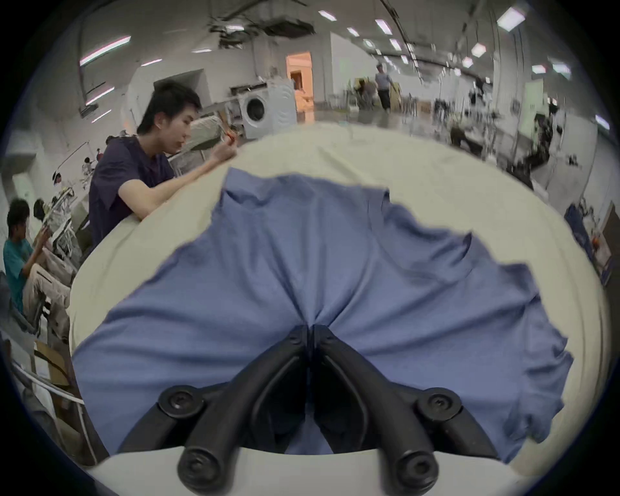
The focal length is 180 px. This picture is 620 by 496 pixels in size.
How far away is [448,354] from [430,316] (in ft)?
0.125

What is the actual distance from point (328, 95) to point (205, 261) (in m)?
7.125

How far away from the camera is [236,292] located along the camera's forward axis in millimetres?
158

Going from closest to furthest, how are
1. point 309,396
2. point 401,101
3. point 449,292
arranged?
point 309,396 → point 449,292 → point 401,101

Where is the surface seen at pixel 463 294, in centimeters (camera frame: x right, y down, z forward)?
(15.1, 4.5, 13.5)

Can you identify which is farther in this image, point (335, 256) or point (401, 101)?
point (401, 101)

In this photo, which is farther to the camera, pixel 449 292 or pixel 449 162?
pixel 449 162

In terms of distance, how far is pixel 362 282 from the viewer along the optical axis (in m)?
0.155

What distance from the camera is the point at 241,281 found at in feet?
0.544

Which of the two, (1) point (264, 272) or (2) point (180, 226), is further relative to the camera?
(2) point (180, 226)

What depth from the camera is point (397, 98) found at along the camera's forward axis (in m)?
4.773

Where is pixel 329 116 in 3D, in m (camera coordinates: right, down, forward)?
(0.512, -3.573, 4.086)

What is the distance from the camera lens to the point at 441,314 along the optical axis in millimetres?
127

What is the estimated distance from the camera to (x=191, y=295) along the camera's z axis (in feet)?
0.508

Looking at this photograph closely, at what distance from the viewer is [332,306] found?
0.463ft

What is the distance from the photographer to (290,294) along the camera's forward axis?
6.12 inches

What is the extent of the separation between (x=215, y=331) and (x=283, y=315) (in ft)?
0.204

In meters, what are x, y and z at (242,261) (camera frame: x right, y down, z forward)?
(-0.070, 0.013, 0.181)

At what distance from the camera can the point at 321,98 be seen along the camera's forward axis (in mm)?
5103

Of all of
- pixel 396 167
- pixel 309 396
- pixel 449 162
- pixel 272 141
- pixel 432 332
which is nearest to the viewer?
pixel 309 396

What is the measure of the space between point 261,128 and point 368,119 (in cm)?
311.9

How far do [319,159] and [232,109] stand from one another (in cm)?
308.2
